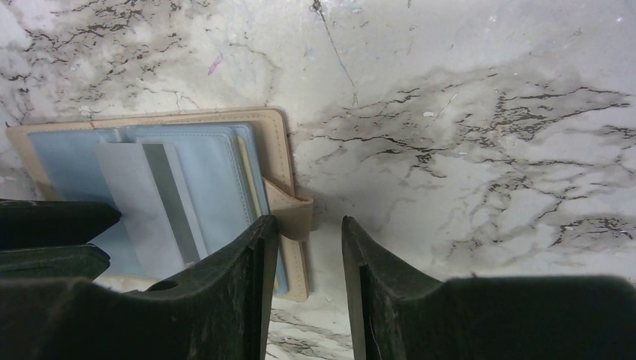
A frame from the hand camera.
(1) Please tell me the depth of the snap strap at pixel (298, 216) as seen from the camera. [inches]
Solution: Close to 5.9 in.
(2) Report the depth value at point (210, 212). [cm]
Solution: About 16.2 cm from the camera.
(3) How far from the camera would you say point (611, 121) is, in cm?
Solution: Its depth is about 11.0 cm.
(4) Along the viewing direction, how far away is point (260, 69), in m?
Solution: Roughly 0.133 m from the viewpoint.
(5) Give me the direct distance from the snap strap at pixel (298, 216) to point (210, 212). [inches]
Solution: Just about 1.8 in.
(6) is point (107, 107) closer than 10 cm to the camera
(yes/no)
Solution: no
